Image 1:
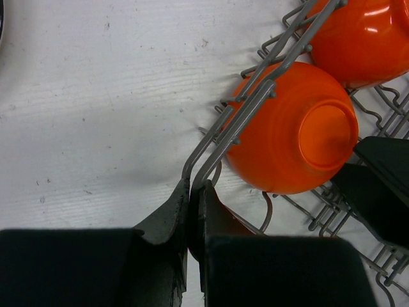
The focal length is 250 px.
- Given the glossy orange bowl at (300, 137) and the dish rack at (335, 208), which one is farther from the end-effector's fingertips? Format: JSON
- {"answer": "dish rack"}
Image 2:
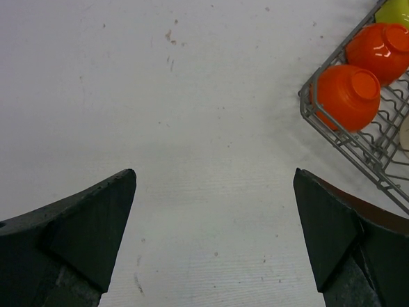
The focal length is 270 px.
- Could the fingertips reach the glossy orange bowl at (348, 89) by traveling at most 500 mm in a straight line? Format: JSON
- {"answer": true}
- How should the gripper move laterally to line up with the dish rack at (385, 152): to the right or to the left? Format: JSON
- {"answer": "right"}
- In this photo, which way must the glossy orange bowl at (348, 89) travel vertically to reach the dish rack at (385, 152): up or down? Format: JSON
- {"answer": "down"}
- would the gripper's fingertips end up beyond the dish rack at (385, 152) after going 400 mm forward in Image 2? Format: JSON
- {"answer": true}
